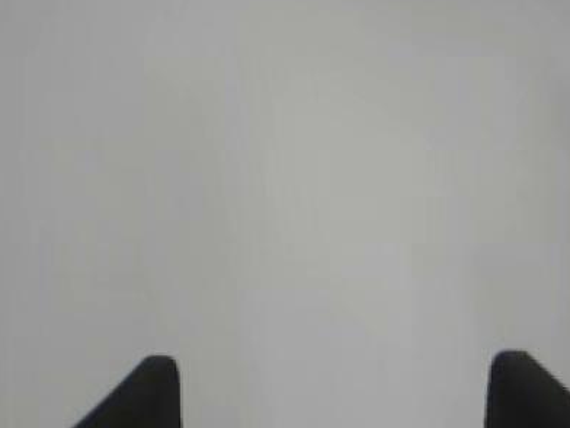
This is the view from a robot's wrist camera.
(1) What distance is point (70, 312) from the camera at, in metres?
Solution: ~0.429 metres
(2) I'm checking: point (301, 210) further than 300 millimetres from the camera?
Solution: Yes
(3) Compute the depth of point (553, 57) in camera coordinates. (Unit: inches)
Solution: ~22.4 inches
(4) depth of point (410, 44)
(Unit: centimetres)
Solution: ~58.8 centimetres
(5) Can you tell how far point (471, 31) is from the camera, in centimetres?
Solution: ~59.6 centimetres
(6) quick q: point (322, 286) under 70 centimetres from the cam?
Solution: Yes
